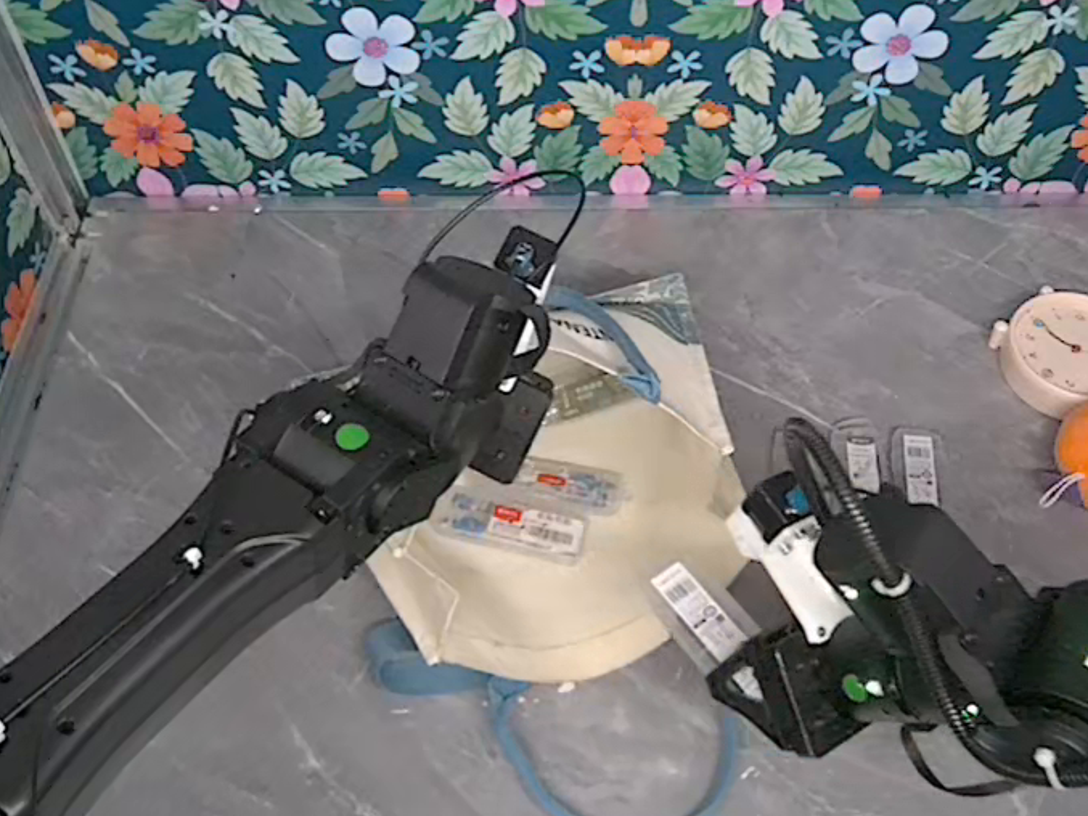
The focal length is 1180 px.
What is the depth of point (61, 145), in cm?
121.5
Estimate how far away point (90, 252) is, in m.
1.228
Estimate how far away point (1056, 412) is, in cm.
105.4
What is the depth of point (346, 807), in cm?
86.2
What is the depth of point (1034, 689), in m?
0.520
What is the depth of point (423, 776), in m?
0.876
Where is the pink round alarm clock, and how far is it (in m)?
(1053, 350), 1.081 m
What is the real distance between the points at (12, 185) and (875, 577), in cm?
98.9
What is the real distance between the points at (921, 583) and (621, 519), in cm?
47.1
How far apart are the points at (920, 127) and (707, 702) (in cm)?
62.7
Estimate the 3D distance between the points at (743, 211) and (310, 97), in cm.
45.9
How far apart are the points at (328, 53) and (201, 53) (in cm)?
12.3
